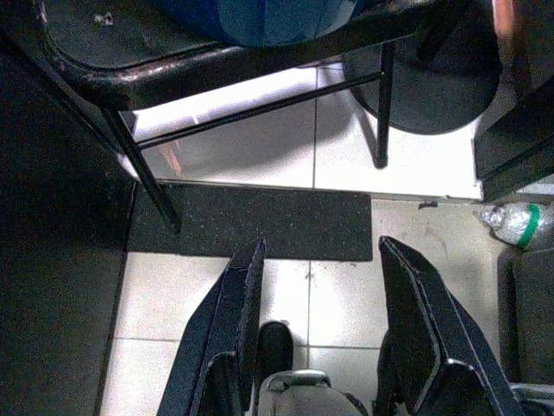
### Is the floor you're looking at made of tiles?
Yes, it is made of pale tiles.

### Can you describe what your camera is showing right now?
I'm looking down past my dark gripper fingers at a pale tiled floor with a flat dark strip, black metal furniture legs and a clear plastic bottle off to the right.

### What is the depth value of point (474, 241)? Answer in centimeters. Leave out the unit.
69.3

### need distance point (476, 296) to the black mat at pixel (251, 224)
Answer in centimeters. Leave out the unit.
44.9

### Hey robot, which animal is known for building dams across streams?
The beaver is known for building dams.

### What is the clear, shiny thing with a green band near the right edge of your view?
It looks like a plastic bottle.

